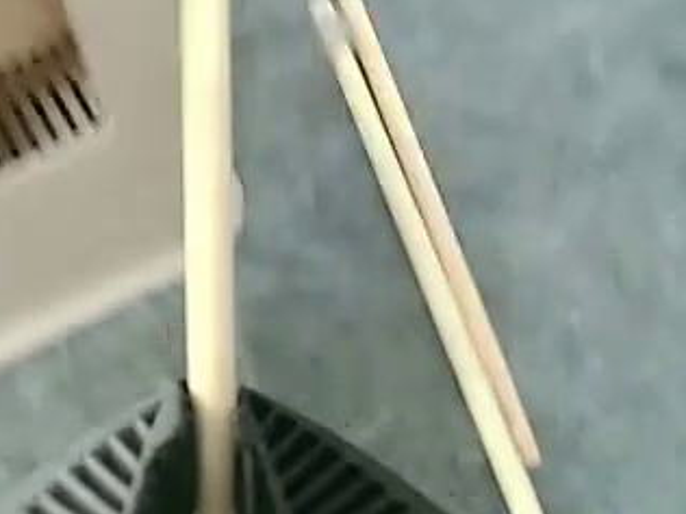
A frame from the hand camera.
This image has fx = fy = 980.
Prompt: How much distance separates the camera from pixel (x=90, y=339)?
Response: Roughly 8.1 inches from the viewpoint.

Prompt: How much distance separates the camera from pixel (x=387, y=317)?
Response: Roughly 8.2 inches from the viewpoint.

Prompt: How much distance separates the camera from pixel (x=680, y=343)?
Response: Roughly 8.1 inches from the viewpoint.

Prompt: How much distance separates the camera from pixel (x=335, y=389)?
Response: Roughly 7.9 inches from the viewpoint.

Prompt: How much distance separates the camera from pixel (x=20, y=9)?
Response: Roughly 5.3 inches from the viewpoint.

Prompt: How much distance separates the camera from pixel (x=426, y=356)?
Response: Roughly 8.0 inches from the viewpoint.

